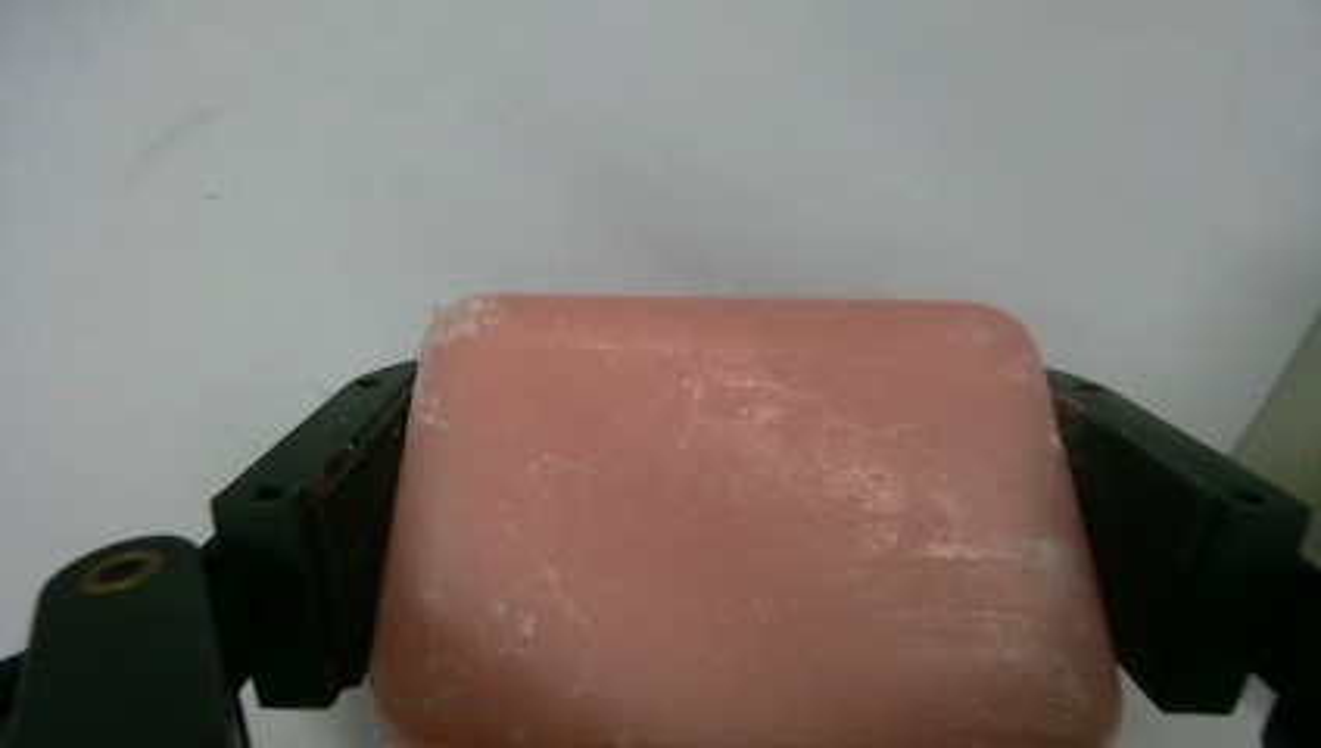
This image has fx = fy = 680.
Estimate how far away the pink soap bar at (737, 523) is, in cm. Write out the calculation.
True size ≈ 7.1 cm
Opposite edges: (396, 519), (1078, 528)
Size in the image = √((1078 − 396)² + (528 − 519)²) = 682 px
Distance = focal length × true size / size in the image = 680 × 7.1 / 682 = 7.1 cm
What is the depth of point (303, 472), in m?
0.066
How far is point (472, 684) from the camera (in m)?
0.063
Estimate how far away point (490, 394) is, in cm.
7.5
